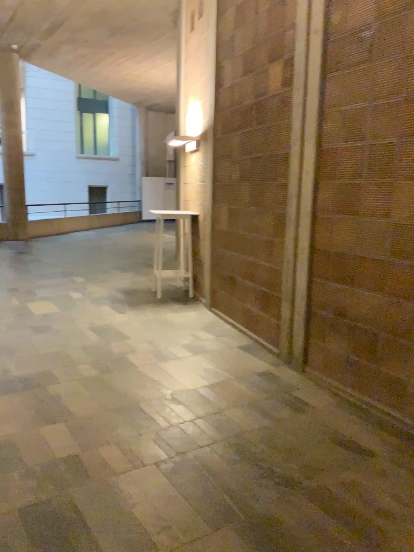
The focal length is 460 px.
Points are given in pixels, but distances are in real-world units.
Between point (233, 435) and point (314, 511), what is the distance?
0.75m

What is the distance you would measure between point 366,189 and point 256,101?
5.72ft

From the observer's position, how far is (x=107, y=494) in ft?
7.41

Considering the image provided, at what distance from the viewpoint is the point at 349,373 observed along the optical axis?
11.1ft

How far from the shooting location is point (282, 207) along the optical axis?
13.0 ft

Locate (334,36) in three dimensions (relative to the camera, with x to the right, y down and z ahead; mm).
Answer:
(900, -1694, 3283)

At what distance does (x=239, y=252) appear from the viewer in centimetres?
483

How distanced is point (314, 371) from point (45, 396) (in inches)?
81.5

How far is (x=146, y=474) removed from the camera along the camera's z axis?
2420 millimetres

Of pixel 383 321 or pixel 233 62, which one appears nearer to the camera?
pixel 383 321

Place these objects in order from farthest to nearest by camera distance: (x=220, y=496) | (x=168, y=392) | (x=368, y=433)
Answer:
(x=168, y=392)
(x=368, y=433)
(x=220, y=496)

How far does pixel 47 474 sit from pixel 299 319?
226cm

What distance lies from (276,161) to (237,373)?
6.08 feet

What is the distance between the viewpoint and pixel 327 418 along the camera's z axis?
308 centimetres

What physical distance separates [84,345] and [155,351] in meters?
0.69

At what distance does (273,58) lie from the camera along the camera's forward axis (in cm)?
402

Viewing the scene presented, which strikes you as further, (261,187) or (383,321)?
(261,187)

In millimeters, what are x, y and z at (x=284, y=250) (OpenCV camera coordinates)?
(662, -209, 3973)

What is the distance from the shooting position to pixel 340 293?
3.42 m

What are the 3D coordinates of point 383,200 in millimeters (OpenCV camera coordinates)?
(1146, -481, 3002)

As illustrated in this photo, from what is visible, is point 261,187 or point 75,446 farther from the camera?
point 261,187

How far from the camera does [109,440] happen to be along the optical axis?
108 inches

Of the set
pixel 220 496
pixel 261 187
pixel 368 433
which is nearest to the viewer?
pixel 220 496
